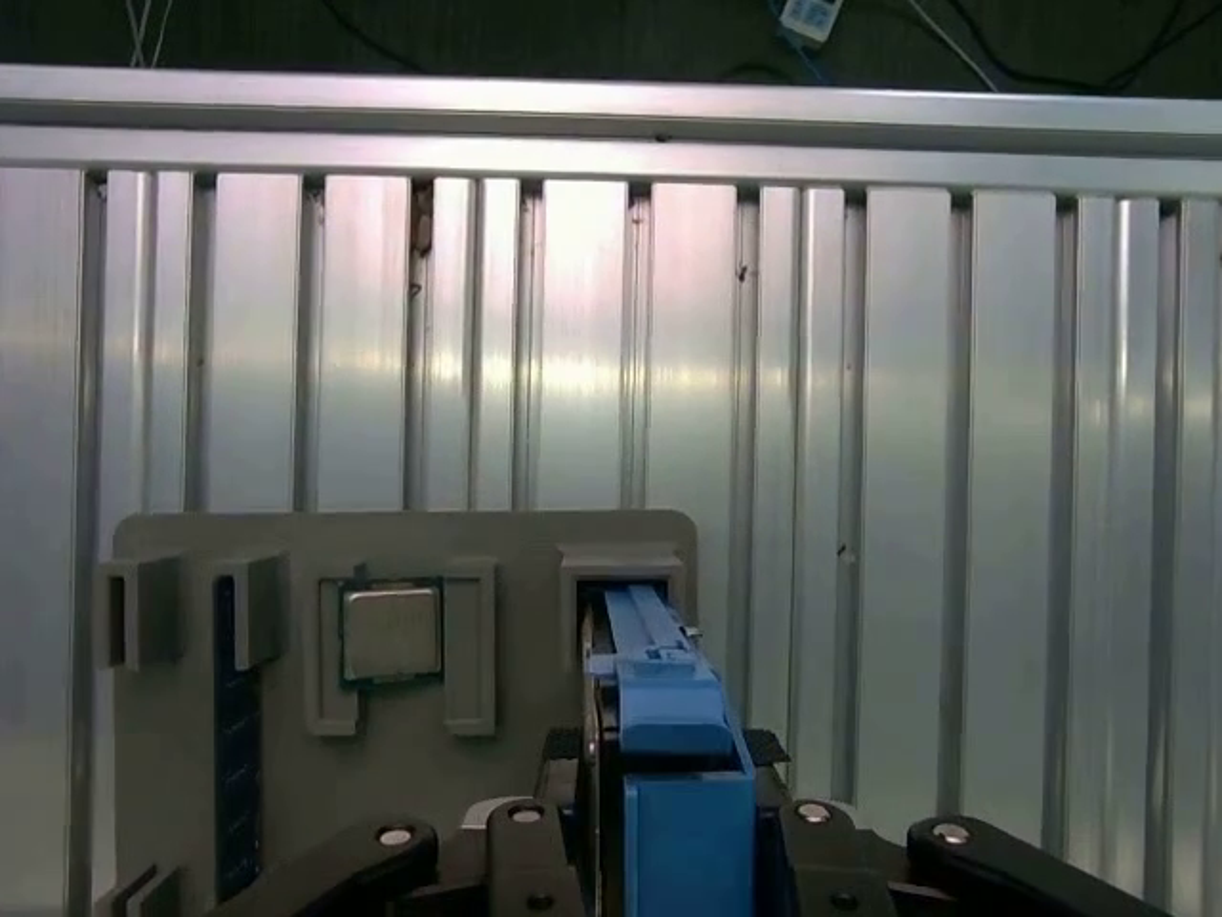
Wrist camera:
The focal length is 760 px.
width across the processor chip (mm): 32
